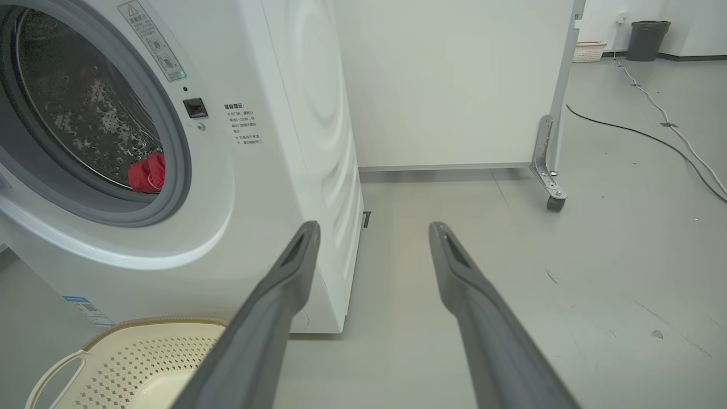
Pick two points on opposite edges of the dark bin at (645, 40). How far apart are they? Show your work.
True size ≈ 22.9 cm
Edge pixels: (630, 37), (661, 43)
Size in the image = √((661 − 630)² + (43 − 37)²) = 32 px
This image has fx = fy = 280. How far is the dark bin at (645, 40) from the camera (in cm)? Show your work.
Depth = focal length × true size ÷ size in the image = 280 × 22.9 ÷ 32 = 200.4 cm
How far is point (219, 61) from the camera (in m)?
0.259
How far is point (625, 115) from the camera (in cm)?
126.0
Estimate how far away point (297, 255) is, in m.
0.087
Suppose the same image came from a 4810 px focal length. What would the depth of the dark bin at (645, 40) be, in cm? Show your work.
Depth = focal length × true size ÷ size in the image = 4810 × 22.9 ÷ 32 = 3442.2 cm
